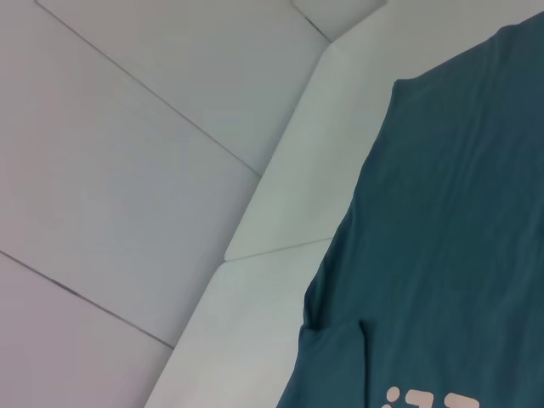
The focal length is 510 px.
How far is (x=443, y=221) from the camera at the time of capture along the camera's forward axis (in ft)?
1.714

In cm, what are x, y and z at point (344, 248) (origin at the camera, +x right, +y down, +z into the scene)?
(8.3, 5.2, 63.3)

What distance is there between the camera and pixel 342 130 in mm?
845

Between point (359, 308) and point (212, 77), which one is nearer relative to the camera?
point (359, 308)

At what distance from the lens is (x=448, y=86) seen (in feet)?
2.165

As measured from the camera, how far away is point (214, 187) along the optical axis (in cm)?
98.4

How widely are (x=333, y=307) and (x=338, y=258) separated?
69mm

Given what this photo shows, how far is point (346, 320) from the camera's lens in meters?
0.554

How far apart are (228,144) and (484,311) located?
67.4 centimetres

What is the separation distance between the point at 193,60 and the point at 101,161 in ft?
0.848

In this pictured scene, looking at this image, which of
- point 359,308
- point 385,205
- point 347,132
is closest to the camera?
point 359,308

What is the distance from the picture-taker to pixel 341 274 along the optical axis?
0.610 m

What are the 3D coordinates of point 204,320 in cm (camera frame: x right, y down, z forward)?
(-12.1, 19.0, 86.2)

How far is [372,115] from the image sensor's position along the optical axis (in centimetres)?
78.5

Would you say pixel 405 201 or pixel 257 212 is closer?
pixel 405 201

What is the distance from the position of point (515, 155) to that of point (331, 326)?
0.839 feet

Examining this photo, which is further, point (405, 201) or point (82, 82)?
point (82, 82)

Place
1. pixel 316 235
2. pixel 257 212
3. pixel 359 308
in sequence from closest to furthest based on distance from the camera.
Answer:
pixel 359 308 → pixel 316 235 → pixel 257 212

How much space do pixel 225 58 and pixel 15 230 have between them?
488 mm

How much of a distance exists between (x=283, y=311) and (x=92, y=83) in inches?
19.86

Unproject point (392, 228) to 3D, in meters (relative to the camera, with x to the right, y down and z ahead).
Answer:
(0.130, 0.025, 0.583)

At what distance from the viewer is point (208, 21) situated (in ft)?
3.230

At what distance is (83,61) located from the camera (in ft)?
2.811
